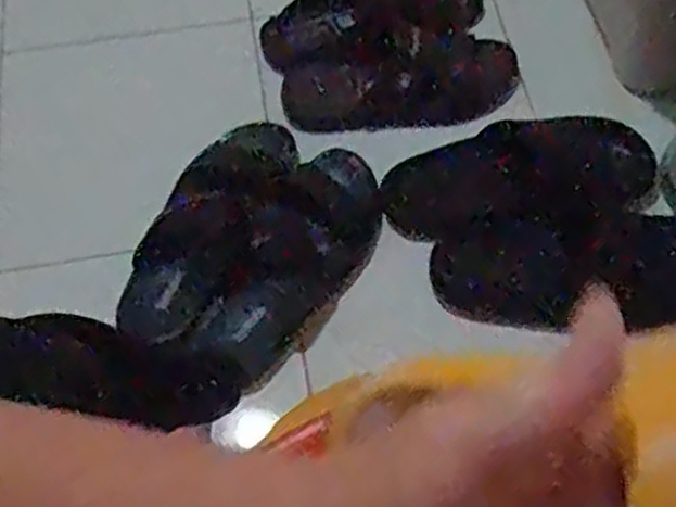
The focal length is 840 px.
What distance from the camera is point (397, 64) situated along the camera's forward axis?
0.988 meters

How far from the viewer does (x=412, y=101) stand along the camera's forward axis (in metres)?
0.981

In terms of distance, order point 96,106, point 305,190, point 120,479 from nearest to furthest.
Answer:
point 120,479, point 305,190, point 96,106

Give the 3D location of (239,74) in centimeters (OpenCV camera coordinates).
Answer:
(-12.5, -22.8, 106.8)

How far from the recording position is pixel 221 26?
103.0 cm

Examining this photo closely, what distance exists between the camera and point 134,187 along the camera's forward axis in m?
1.057

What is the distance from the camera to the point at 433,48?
98.9 cm

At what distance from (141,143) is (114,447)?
0.796 m

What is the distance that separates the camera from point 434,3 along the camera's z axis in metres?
0.994

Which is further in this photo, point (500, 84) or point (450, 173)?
point (500, 84)

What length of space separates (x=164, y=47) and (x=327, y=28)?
0.193 m

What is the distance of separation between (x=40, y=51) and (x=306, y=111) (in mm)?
291

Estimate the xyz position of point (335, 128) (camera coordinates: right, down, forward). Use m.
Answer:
(-0.002, -0.145, 0.973)

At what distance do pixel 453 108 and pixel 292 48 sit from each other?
0.202m

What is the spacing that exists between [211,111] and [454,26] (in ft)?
1.088

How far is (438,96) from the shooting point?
985mm

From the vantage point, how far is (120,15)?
3.069 ft

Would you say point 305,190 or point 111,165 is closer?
point 305,190

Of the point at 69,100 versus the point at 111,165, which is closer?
the point at 69,100

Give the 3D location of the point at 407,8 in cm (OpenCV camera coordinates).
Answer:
(8.3, -29.4, 99.6)

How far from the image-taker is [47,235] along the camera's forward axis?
105.9 cm

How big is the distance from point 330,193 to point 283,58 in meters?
0.197

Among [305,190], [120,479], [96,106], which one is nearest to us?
[120,479]
